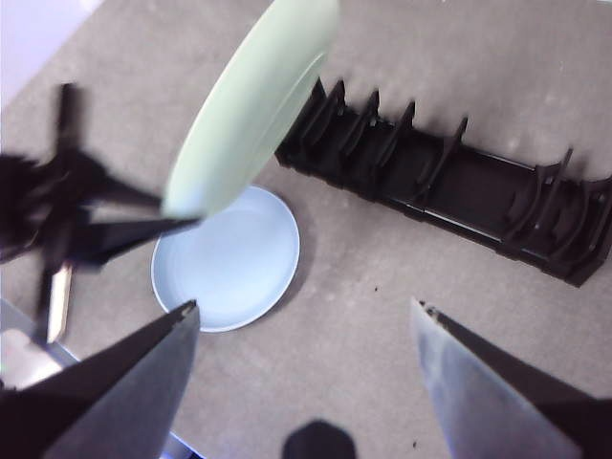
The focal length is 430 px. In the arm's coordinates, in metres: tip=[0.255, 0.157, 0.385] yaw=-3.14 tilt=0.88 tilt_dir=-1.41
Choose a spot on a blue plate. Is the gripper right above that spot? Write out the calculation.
Blue plate: at (230, 263)
Where the gripper would land: (376, 419)
Gap right in the picture ≈ -0.179 m
Gap up in the picture ≈ 0.188 m
Picture right, in the arm's axes = (cos(yaw), sin(yaw)) = (cos(-3.14), sin(-3.14)) = (-1.000, -0.002)
Picture up, in the arm's axes = (-sin(yaw), cos(yaw)) = (0.002, -1.000)
Move = gap right · picture right + gap up · picture up = -0.179 · (-1.000, -0.002) + 0.188 · (0.002, -1.000) = (0.179, -0.188) m
Goal = tip + move = (0.255, 0.157) + (0.179, -0.188) = (0.434, -0.031) m
Length of the move = √(0.179² + (-0.188)²) = 0.260 m
Lined up (within 0.02 m)? 0.260 ≥ 0.02, so no
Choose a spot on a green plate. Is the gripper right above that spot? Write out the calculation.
Green plate: at (253, 106)
Where the gripper would land: (376, 419)
Gap right in the picture ≈ -0.060 m
Gap up in the picture ≈ 0.177 m
Picture right, in the arm's axes = (cos(yaw), sin(yaw)) = (cos(-3.14), sin(-3.14)) = (-1.000, -0.002)
Picture up, in the arm's axes = (-sin(yaw), cos(yaw)) = (0.002, -1.000)
Move = gap right · picture right + gap up · picture up = -0.060 · (-1.000, -0.002) + 0.177 · (0.002, -1.000) = (0.060, -0.177) m
Goal = tip + move = (0.255, 0.157) + (0.060, -0.177) = (0.315, -0.020) m
Length of the move = √(0.060² + (-0.177)²) = 0.187 m
Lined up (within 0.02 m)? 0.187 ≥ 0.02, so no
